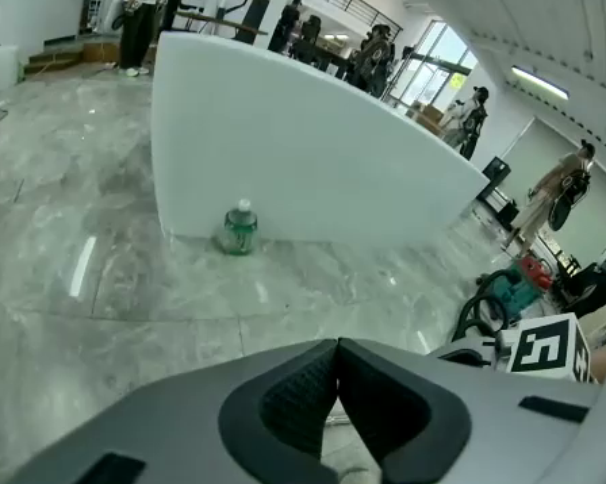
For point x=502, y=173 and the green bottle at x=238, y=230, how much farther from the camera is the first? Roughly is fine. -> Around 238 cm
How far from the camera would you say the white bathtub at x=310, y=154 is? Roughly is fine. -> Around 56 cm
Okay, point x=375, y=110 versus point x=426, y=273: which one's closer to the camera? -> Point x=375, y=110
